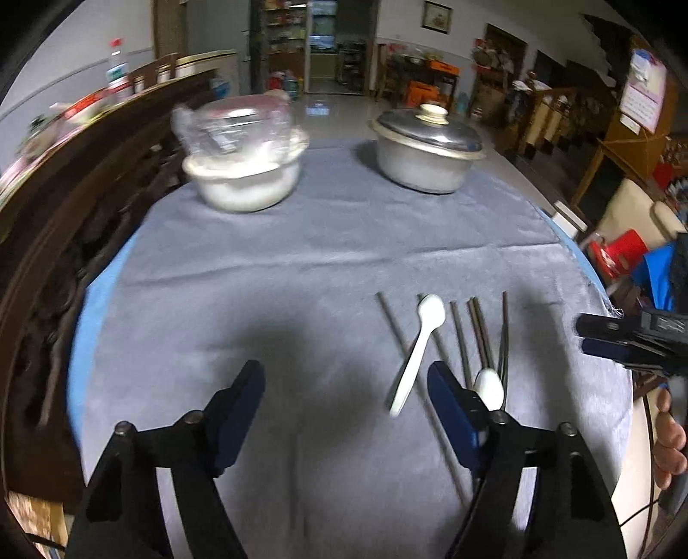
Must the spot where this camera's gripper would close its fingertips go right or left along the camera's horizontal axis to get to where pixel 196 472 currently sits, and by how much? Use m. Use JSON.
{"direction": "left", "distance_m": 0.039}

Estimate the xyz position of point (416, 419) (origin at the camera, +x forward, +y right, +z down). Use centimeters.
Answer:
(20.6, 6.4, 10.8)

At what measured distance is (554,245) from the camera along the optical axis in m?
0.379

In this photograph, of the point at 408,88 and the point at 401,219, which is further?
the point at 408,88

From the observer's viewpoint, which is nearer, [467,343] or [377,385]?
[377,385]

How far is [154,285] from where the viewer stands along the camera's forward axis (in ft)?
0.865

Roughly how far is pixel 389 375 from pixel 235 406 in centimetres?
17.1

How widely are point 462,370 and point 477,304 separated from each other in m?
0.090

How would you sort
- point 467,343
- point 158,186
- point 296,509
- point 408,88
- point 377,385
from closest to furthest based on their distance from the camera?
point 296,509
point 377,385
point 467,343
point 158,186
point 408,88

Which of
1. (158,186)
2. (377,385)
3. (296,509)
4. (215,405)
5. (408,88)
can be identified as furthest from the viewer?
(408,88)

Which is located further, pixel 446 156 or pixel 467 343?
pixel 446 156

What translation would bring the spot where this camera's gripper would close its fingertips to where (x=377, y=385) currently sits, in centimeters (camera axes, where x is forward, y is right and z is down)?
(9.2, 3.0, 4.5)

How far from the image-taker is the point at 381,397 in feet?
0.711

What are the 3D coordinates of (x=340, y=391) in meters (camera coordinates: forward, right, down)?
(0.218, -0.002, 0.083)

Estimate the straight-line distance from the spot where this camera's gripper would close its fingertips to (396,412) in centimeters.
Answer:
11.3

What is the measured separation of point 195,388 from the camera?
0.668ft

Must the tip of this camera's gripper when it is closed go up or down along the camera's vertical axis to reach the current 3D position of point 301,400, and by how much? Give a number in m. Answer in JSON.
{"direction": "down", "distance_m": 0.054}

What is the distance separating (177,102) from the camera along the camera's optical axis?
378 mm

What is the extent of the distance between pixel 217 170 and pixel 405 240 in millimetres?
261

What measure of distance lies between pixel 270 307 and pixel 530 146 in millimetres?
3378

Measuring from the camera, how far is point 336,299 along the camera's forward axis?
27.4cm

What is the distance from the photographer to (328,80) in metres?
3.535

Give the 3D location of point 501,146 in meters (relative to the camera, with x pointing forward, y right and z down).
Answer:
(2.383, 1.893, -1.788)

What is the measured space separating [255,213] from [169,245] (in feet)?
0.438

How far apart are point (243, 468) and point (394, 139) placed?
17.39 inches

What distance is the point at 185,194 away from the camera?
1.241ft

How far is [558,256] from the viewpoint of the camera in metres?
0.363
